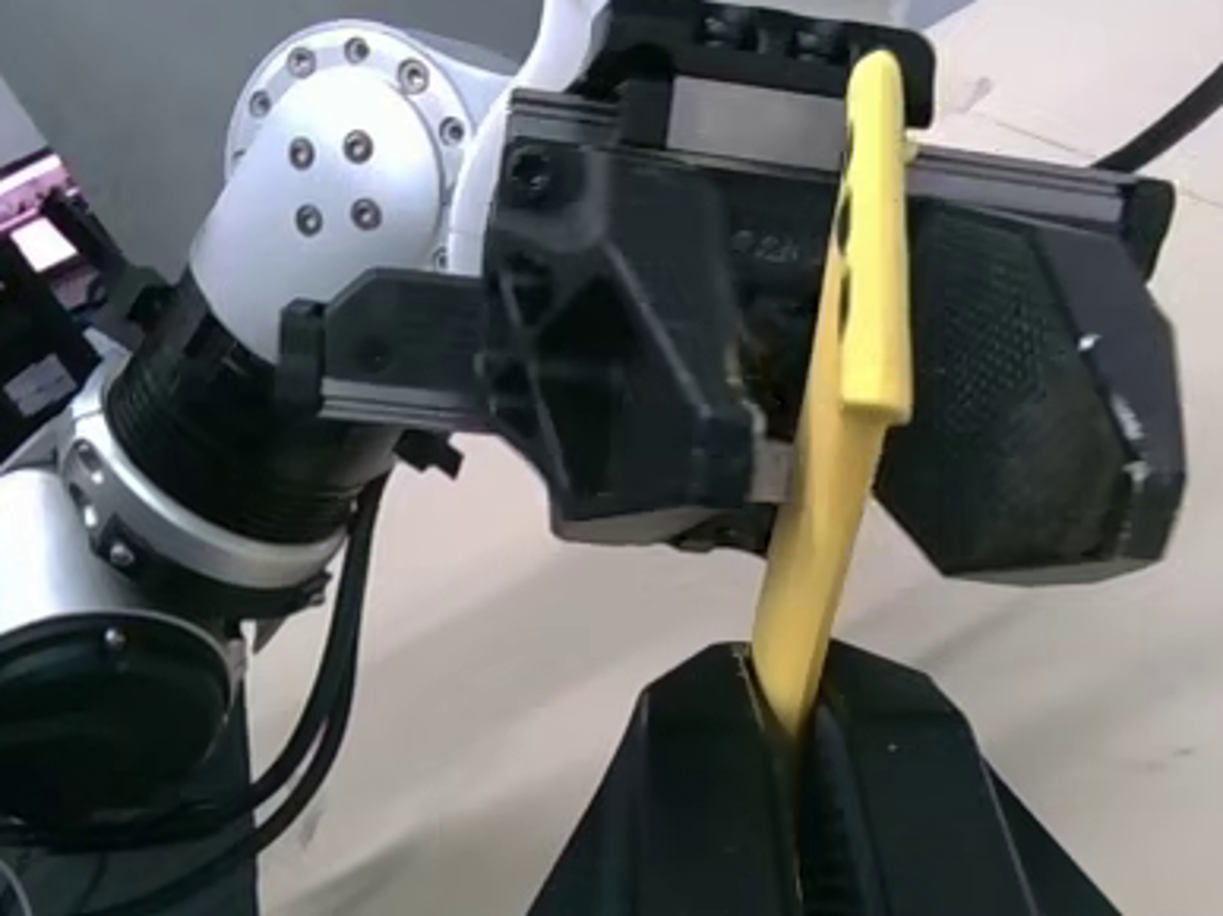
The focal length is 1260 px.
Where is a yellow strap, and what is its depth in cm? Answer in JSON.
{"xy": [864, 374], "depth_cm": 7.4}
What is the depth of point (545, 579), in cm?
44.0
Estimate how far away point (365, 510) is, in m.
0.29
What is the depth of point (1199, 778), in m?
0.28
